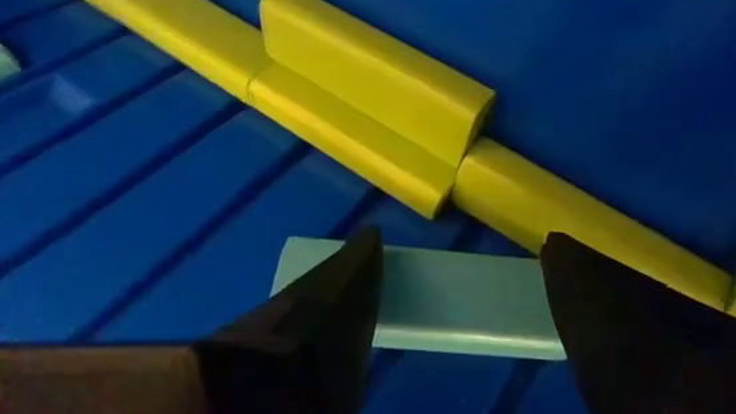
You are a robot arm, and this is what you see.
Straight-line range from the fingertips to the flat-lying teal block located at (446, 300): 0.5 in.
